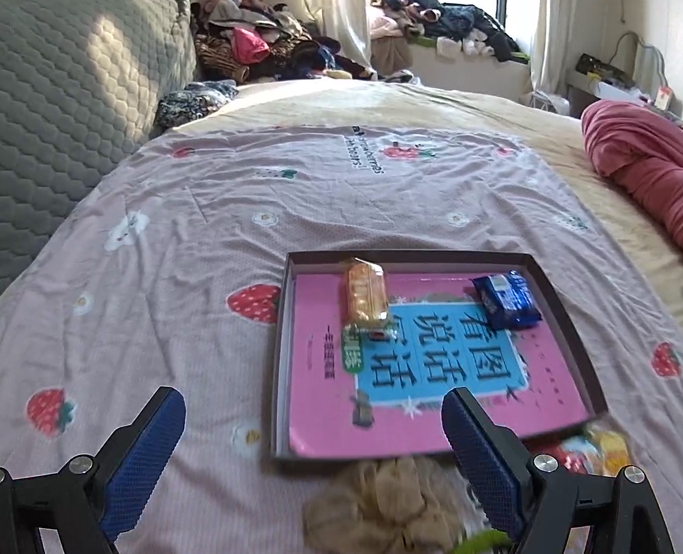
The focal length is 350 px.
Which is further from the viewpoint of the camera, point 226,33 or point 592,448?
point 226,33

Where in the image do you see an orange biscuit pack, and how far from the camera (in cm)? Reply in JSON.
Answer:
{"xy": [365, 293], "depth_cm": 34.4}

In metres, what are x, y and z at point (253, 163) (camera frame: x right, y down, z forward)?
(-0.159, -0.211, 0.604)

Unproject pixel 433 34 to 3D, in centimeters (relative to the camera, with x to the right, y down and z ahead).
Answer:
(74.2, -187.1, 214.0)

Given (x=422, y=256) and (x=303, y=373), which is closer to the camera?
(x=303, y=373)

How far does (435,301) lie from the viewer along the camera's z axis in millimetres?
373

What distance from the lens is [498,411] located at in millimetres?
274

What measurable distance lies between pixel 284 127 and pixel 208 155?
0.686 ft

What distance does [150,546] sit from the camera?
0.544 feet

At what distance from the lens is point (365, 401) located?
0.284 meters

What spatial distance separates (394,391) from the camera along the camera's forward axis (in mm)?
292

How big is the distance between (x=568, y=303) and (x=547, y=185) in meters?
0.348

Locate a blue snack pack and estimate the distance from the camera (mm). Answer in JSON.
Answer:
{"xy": [506, 299], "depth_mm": 345}

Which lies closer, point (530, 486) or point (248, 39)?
point (530, 486)

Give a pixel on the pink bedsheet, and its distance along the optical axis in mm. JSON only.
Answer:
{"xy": [186, 259], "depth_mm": 409}

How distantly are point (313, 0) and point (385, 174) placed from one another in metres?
2.083

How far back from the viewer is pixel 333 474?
23.5cm

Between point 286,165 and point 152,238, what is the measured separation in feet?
0.902

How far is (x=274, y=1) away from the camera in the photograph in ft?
5.837

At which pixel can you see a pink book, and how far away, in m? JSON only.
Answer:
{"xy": [322, 405], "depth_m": 0.279}

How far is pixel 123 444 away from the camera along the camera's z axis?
7.0 centimetres
